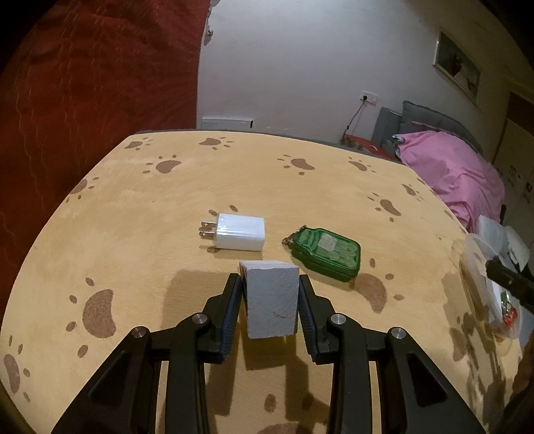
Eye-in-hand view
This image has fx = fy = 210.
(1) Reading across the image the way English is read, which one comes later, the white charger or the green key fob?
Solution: The green key fob
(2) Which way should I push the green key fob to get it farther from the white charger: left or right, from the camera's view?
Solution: Right
